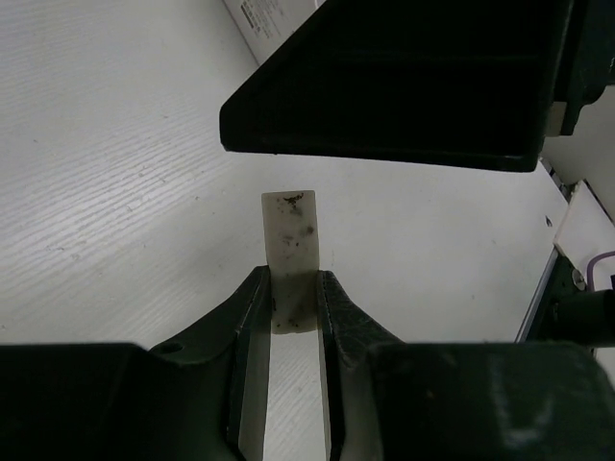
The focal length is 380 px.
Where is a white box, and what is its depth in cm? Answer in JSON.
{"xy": [265, 21], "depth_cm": 29.9}
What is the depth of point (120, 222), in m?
0.231
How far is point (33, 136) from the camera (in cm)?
21.9
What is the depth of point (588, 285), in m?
0.518
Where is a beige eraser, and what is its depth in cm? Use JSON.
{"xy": [289, 211], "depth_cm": 14.4}
